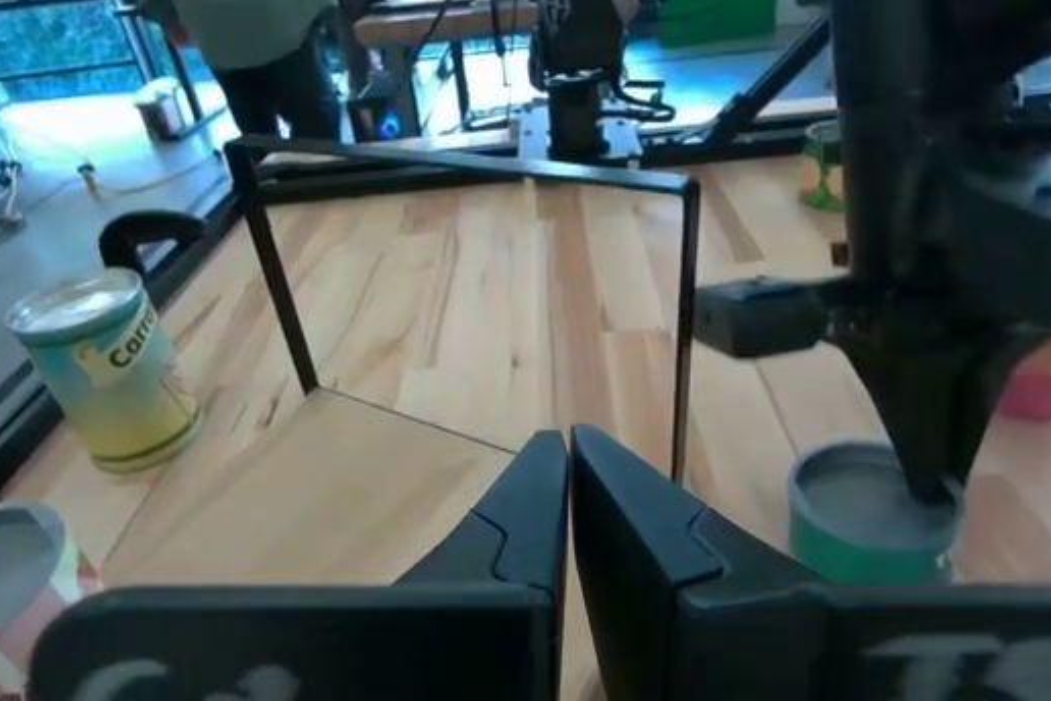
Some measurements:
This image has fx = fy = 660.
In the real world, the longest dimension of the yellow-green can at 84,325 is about 11.4 cm.
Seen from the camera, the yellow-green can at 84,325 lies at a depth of 33.9 cm.
